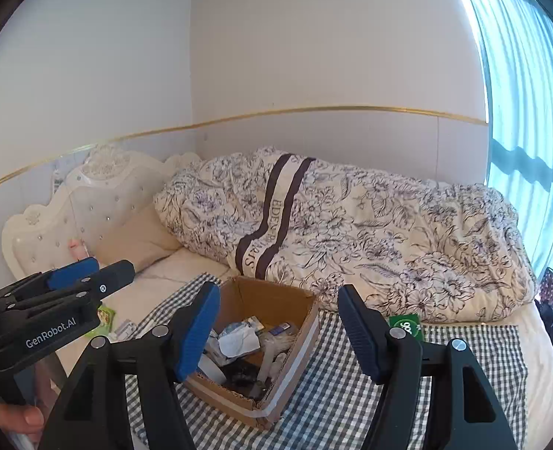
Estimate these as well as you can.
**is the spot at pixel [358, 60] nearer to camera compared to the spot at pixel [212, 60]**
Yes

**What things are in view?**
Bed, headboard, patterned bedding, checkered cloth, box of items, curtain, gripper

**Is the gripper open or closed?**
Open

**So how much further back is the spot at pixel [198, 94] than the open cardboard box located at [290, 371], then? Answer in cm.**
Approximately 123.2 centimeters

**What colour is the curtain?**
Light blue

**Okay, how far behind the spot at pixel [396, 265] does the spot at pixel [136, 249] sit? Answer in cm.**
Approximately 26.1 centimeters

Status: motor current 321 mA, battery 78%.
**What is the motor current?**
The motor current is 321 mA.

